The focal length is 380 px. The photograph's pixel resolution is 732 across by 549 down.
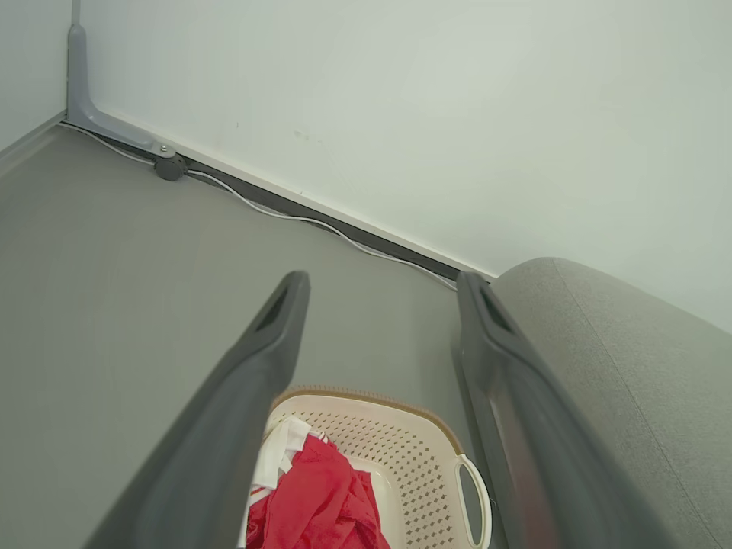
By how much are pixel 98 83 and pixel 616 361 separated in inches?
39.26

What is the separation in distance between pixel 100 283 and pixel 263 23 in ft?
1.668

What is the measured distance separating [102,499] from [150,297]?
288 mm

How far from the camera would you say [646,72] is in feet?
2.188

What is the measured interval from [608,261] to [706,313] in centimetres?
51.6

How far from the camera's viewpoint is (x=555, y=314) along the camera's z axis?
1.960ft

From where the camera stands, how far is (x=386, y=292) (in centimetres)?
88.3

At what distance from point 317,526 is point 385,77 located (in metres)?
0.713

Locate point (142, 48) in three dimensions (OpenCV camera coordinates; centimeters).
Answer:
(-39.8, -40.4, 63.5)

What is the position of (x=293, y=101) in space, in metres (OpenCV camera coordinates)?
(-0.141, -0.338, 0.714)

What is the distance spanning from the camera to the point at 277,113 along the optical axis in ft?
2.396

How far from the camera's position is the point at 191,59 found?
0.653 m

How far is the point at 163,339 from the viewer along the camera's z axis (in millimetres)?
560

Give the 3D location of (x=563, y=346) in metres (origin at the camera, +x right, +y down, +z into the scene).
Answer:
(0.302, 0.111, 0.560)

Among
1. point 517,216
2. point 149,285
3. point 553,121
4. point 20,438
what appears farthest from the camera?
point 517,216

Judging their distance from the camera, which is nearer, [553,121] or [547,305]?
[547,305]

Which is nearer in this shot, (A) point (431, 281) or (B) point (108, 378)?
(B) point (108, 378)

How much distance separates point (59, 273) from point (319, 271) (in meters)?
0.448

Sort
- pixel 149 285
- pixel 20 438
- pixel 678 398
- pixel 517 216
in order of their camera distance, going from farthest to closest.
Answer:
pixel 517 216 > pixel 149 285 > pixel 678 398 > pixel 20 438

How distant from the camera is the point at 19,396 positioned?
43.1 cm

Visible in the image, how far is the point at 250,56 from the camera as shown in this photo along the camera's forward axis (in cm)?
65.5

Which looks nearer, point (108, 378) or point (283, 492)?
point (283, 492)

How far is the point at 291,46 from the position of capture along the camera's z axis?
0.645m
